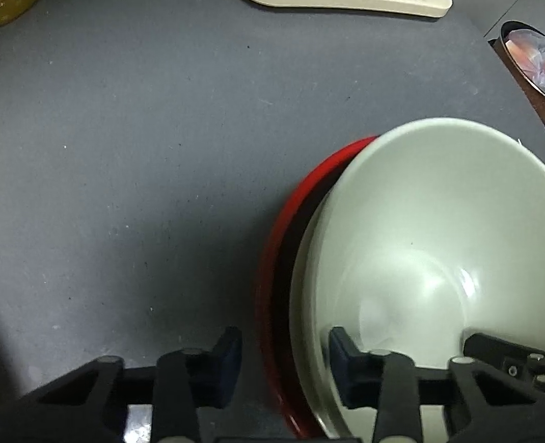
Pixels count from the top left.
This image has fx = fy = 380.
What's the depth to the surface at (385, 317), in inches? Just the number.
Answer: 7
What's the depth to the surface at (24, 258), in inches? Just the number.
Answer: 7
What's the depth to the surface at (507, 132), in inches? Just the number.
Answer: 12
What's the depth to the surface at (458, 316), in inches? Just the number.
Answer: 8
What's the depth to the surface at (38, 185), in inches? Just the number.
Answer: 8
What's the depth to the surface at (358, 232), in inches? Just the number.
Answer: 7
